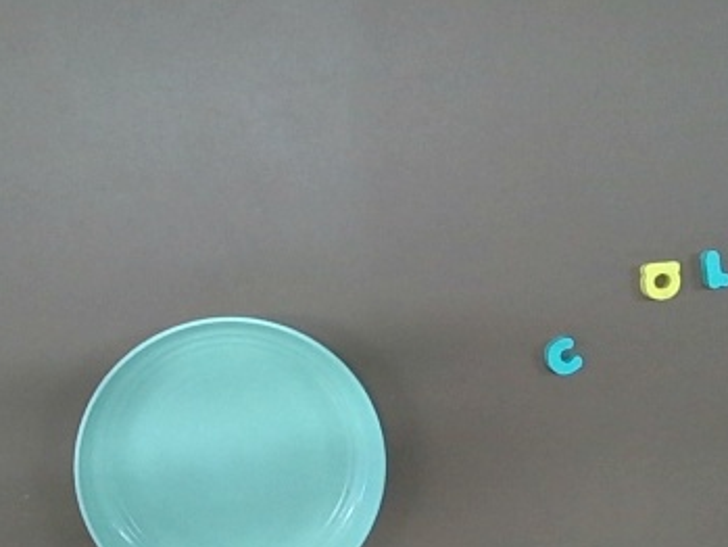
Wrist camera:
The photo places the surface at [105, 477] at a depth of 0.502 m.
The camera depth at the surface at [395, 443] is 0.542 m.
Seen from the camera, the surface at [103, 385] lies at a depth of 0.483 m.
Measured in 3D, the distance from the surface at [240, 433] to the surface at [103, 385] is 0.096 m.
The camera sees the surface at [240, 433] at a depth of 0.522 m.
